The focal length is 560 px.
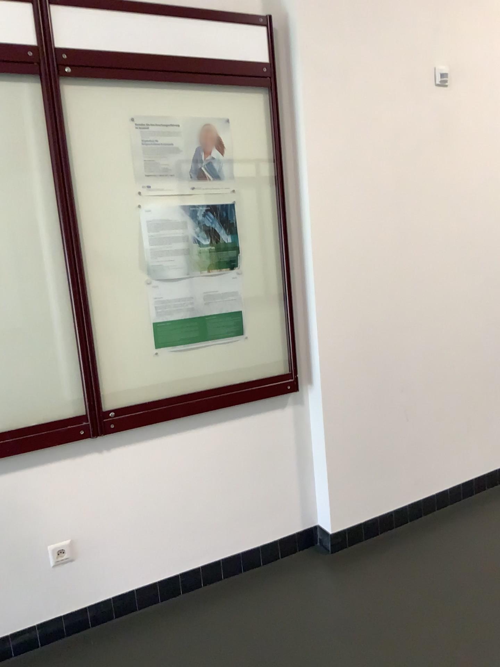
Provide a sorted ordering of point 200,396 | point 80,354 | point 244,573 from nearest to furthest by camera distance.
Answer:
point 80,354
point 200,396
point 244,573

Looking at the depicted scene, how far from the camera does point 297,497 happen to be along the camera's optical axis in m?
2.68

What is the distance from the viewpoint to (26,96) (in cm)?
195

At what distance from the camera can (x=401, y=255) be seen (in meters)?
2.70

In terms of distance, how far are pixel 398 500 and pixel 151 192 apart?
193cm

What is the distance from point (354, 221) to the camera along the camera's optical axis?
255 cm

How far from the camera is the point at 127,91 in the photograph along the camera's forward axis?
2102 millimetres

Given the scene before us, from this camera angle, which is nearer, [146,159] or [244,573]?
[146,159]

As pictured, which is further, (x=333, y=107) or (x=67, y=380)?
(x=333, y=107)

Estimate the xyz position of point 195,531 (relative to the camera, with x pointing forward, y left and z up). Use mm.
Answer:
(2447, 244, -877)

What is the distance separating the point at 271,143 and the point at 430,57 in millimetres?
940

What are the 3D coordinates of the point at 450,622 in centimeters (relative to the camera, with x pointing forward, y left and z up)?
(211, -75, -110)

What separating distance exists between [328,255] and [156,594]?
1642 millimetres

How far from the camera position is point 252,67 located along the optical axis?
7.52 ft

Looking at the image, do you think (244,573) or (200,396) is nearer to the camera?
(200,396)

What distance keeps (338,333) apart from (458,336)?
79 cm

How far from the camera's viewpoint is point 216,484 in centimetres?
247

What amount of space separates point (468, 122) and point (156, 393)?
2068mm

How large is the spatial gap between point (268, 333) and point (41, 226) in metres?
1.04

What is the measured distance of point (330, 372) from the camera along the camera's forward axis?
2551 mm

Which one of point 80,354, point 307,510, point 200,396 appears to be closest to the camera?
point 80,354

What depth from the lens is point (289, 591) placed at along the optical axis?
2.37 meters

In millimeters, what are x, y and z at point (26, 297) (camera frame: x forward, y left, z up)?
(2021, 815, 125)
